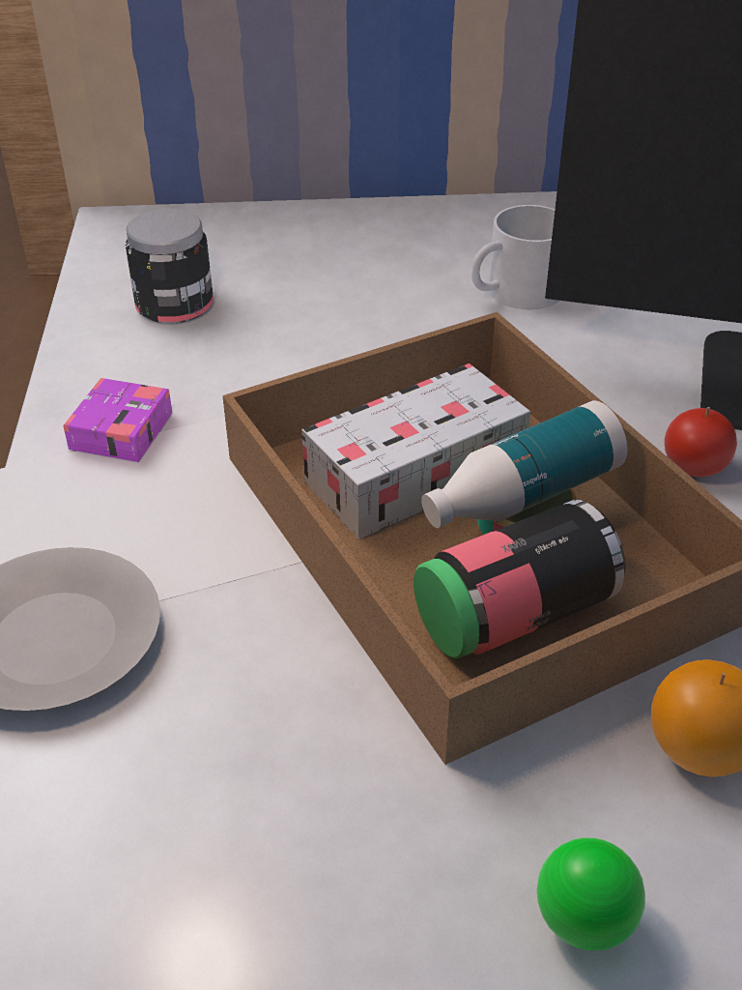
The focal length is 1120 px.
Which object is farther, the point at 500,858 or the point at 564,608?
the point at 564,608

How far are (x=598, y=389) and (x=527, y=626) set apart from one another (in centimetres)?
38.7

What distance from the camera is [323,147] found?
4.745 ft

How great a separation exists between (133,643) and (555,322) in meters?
0.628

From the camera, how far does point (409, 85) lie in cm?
140.1

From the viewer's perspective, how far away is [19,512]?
1023 millimetres

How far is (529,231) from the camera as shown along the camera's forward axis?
131.1 cm

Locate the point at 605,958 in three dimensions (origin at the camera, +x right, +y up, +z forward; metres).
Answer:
(0.147, -0.291, 0.705)

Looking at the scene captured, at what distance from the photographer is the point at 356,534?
988mm

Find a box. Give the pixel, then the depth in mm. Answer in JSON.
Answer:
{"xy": [405, 446], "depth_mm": 987}

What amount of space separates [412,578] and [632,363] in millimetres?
408

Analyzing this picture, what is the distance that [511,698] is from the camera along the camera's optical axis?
805 mm

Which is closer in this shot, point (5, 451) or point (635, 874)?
point (635, 874)

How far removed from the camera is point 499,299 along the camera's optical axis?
4.243 ft

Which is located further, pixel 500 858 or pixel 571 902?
pixel 500 858

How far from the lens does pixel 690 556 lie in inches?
37.98

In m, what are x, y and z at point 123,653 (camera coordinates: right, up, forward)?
(-0.194, -0.124, 0.881)

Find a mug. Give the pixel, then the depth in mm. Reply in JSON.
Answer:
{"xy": [518, 257], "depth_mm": 1244}

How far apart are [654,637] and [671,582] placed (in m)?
0.108
